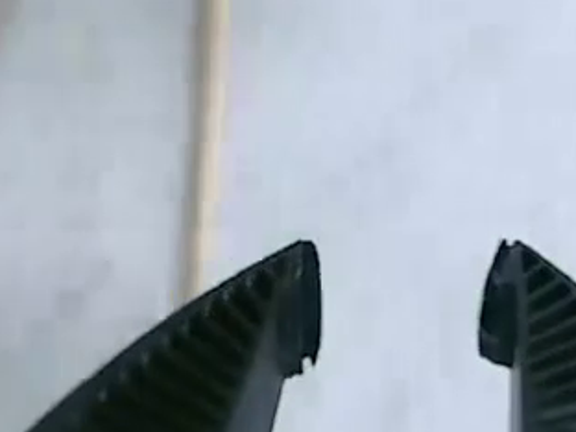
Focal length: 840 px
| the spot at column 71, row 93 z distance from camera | 0.21 m |
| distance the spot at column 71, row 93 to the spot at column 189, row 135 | 0.03 m |
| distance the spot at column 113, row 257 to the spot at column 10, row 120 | 0.04 m |
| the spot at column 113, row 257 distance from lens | 0.21 m |
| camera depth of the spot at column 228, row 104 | 0.21 m |
